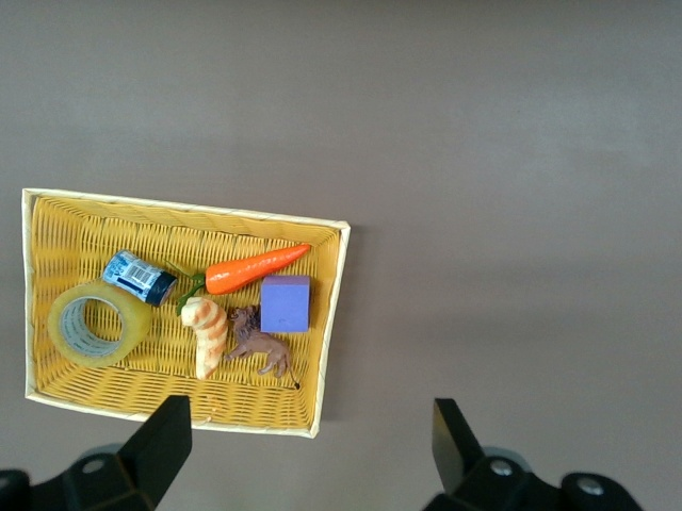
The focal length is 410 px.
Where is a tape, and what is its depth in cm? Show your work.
Location: (75, 340)
Edges: (53, 303), (137, 345)
Apparent size = √((137 - 53)² + (345 - 303)²) = 94 px
True size ≈ 11.7 cm
Depth = focal length · true size / apparent size = 410 · 11.7 / 94 = 51.0 cm
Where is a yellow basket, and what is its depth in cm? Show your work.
Location: (75, 231)
Edges: (26, 297), (331, 331)
Apparent size = √((331 - 26)² + (331 - 297)²) = 307 px
True size ≈ 38.5 cm
Depth = focal length · true size / apparent size = 410 · 38.5 / 307 = 51.4 cm
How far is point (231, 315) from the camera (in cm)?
55.7
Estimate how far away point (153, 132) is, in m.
0.535
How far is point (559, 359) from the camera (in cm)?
61.1
